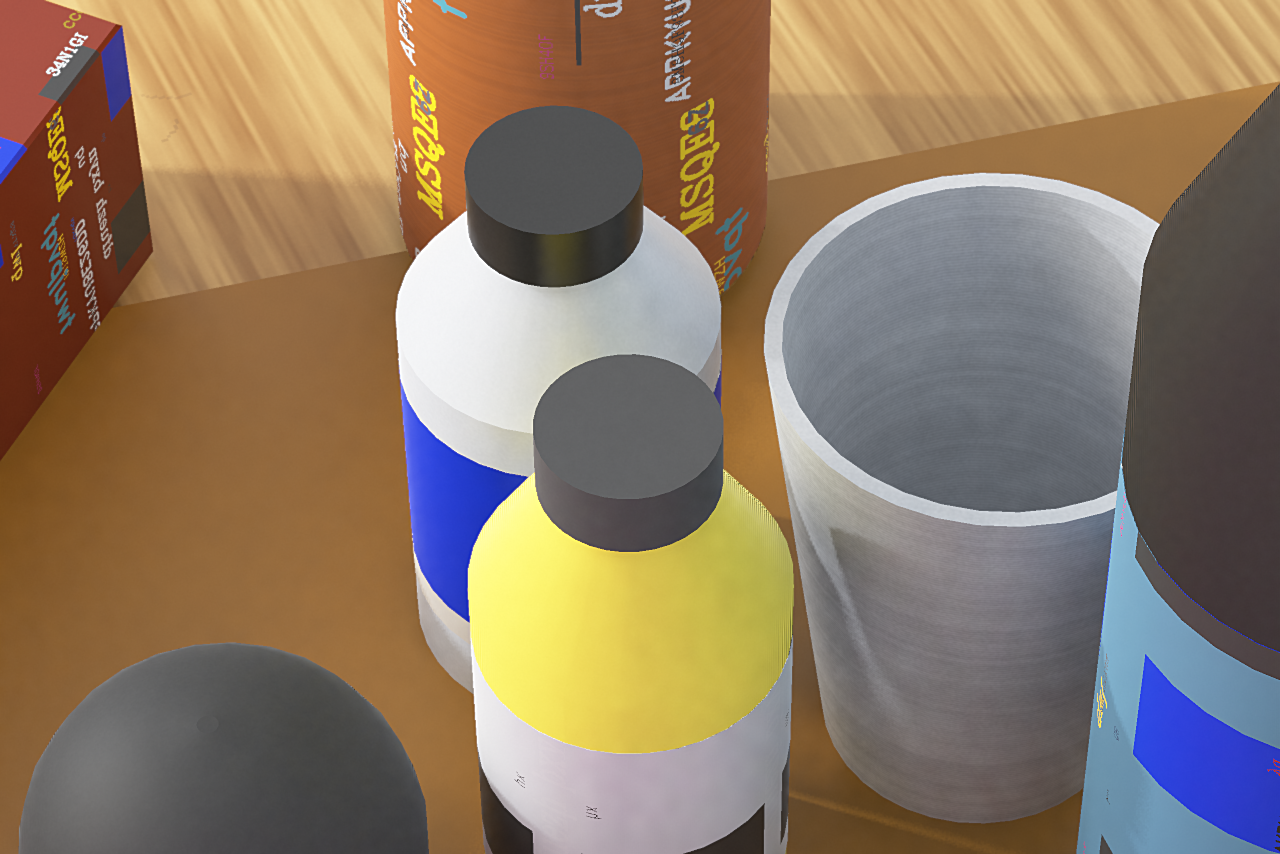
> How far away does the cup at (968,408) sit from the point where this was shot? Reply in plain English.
The cup at (968,408) appears at a camera distance of 795 millimetres.
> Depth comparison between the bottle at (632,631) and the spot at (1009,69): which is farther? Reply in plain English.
Of the bottle at (632,631) and the spot at (1009,69), the more distant from the viewpoint is the spot at (1009,69).
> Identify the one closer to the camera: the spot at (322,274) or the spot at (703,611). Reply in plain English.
Looking at the spot at (322,274) and the spot at (703,611), what sits nearer the lens is the spot at (703,611).
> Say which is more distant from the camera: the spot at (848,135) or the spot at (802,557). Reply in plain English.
Of the spot at (848,135) and the spot at (802,557), the one sitting further away is the spot at (848,135).
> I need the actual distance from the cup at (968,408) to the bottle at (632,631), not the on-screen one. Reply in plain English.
The bottle at (632,631) lies at a distance from the cup at (968,408) of about 119 millimetres.
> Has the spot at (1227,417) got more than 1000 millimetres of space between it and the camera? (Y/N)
N
